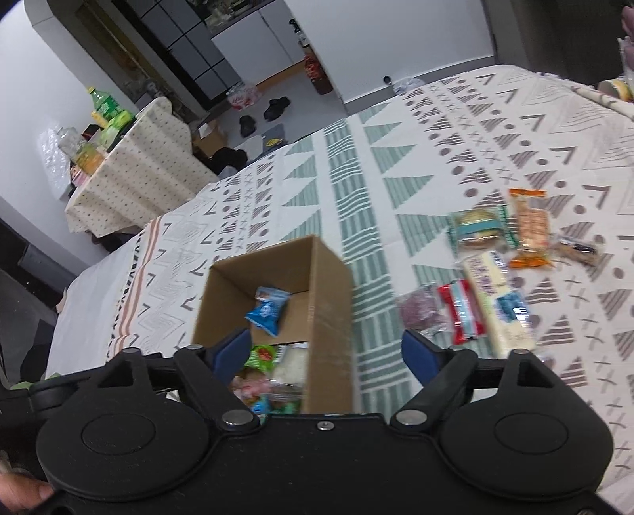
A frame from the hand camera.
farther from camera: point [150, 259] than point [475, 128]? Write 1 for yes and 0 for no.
1

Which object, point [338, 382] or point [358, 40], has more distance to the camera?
point [358, 40]

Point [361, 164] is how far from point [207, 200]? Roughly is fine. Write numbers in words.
forty-one centimetres

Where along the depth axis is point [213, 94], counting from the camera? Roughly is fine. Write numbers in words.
two hundred seventy-nine centimetres

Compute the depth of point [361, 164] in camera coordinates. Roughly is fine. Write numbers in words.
forty-eight centimetres

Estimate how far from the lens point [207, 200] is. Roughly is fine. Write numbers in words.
sixty-eight centimetres

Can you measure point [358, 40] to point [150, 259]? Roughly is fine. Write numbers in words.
one hundred thirty-one centimetres

